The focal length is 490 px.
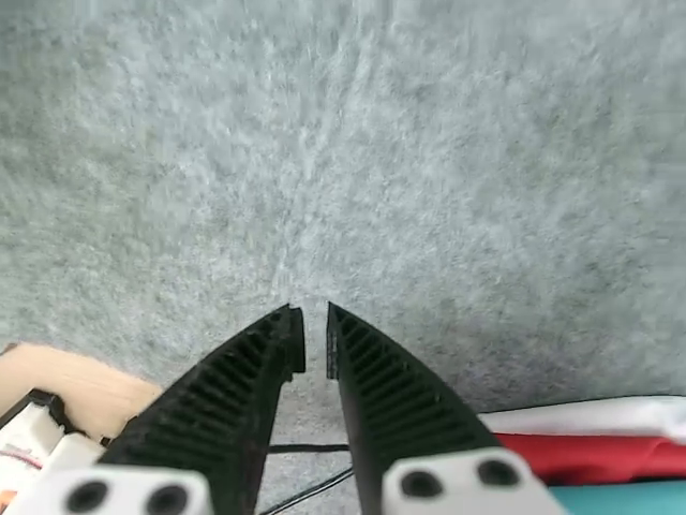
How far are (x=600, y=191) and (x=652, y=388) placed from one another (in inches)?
4.14

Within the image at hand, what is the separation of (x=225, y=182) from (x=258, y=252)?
3.2 cm

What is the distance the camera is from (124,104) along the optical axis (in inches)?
6.80

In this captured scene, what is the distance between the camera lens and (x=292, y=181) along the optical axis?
7.18 inches

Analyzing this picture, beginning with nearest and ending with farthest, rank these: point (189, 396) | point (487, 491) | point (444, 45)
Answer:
1. point (487, 491)
2. point (189, 396)
3. point (444, 45)

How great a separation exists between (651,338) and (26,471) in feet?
1.008

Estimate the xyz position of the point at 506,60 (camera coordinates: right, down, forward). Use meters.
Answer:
(0.053, -0.060, 0.154)

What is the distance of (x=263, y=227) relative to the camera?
193 millimetres

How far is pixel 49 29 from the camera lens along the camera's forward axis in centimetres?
16.2

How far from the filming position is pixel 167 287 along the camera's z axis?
212 millimetres

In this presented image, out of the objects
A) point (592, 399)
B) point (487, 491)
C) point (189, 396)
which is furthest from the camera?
point (592, 399)

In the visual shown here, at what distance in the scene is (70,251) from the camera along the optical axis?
0.208 metres

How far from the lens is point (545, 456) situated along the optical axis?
0.199 metres

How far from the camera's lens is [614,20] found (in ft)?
0.477

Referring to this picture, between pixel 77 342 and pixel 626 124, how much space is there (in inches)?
9.70

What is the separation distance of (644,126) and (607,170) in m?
0.017

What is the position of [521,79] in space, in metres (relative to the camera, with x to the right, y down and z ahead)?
(0.059, -0.055, 0.156)

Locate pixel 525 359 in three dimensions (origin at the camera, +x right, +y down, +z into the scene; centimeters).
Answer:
(8.4, 4.8, 21.6)

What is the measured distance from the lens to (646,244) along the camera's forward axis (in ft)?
0.601

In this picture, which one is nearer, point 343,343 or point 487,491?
point 487,491

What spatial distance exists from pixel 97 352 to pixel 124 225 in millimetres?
75

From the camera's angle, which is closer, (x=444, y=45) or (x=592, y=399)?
(x=444, y=45)

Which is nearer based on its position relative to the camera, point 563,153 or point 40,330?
point 563,153
